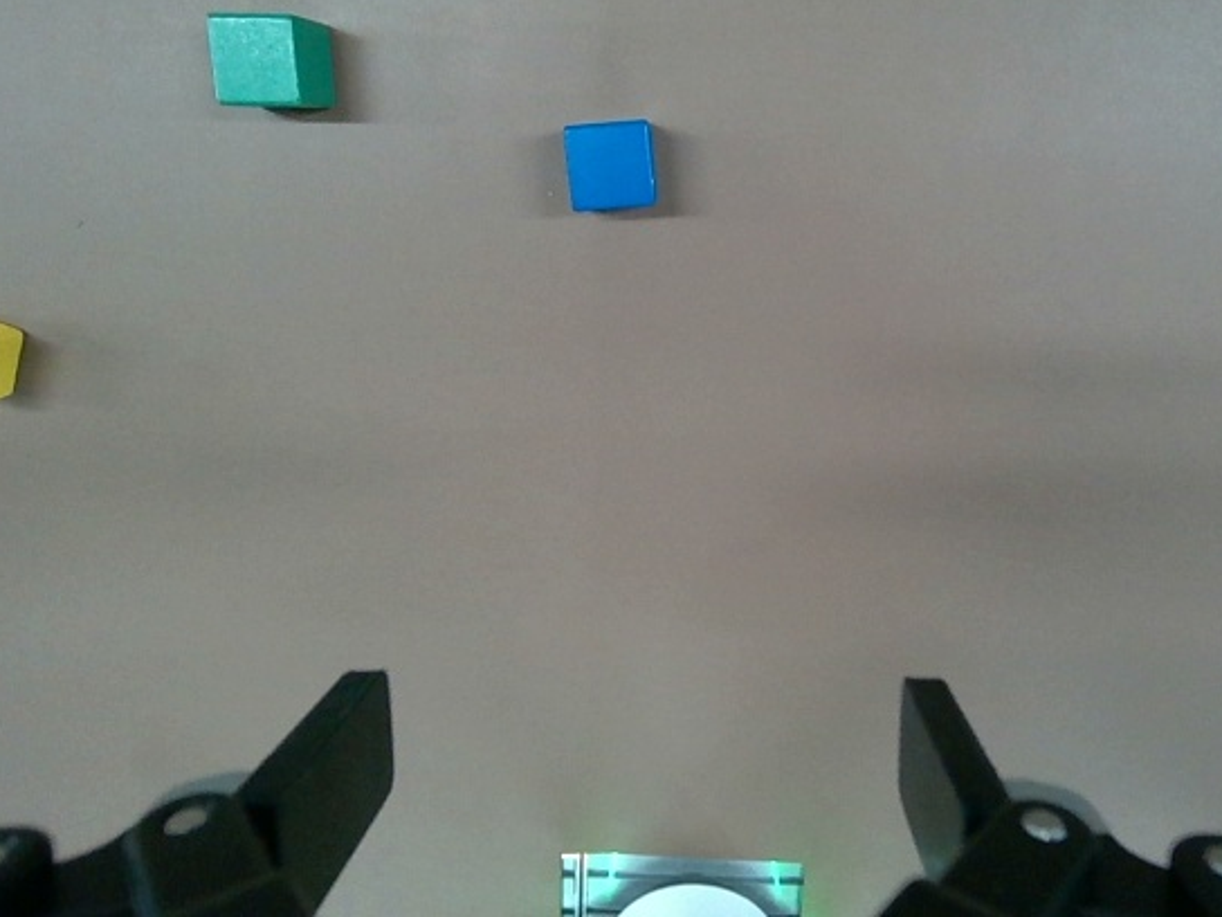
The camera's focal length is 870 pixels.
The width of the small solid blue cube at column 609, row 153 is 0.049 metres.
